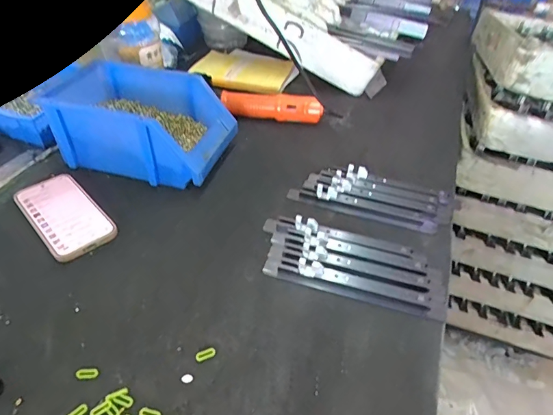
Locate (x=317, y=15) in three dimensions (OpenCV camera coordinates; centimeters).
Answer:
(8.2, -38.0, 78.3)

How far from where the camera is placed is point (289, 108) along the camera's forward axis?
0.695 m

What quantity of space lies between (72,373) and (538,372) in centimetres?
122.8

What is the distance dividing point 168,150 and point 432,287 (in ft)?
1.218

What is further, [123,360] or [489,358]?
[489,358]

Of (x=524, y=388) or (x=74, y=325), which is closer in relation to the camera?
(x=74, y=325)

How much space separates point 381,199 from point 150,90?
1.329 feet

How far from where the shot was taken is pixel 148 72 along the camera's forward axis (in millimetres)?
624

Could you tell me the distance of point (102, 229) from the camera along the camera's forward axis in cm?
50.3

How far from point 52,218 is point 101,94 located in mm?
242

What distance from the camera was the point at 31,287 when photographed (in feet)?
1.457

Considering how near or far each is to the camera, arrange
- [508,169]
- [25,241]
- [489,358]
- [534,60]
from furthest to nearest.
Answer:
[489,358]
[508,169]
[534,60]
[25,241]

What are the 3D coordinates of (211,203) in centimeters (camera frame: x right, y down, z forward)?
(-9.5, -0.5, 57.2)

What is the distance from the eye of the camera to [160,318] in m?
0.420

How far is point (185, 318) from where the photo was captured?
0.420m

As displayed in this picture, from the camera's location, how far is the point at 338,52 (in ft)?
2.453

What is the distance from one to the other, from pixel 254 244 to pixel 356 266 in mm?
132

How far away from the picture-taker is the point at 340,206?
552mm

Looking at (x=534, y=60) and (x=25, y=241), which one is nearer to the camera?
(x=25, y=241)

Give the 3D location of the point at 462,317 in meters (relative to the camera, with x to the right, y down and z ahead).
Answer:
(0.491, 0.290, 1.044)

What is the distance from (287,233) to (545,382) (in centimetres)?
103.9

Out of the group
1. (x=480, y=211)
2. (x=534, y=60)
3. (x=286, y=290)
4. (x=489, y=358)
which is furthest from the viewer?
(x=489, y=358)

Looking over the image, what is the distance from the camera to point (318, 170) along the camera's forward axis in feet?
2.061
